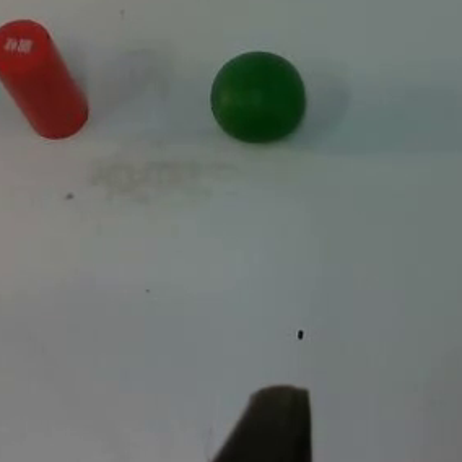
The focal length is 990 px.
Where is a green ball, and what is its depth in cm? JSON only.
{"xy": [257, 90], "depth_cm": 45.1}
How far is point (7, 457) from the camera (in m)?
0.416
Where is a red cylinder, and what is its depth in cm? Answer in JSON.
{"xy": [25, 61], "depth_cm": 43.7}
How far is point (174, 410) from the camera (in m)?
0.421
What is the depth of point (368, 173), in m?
0.471
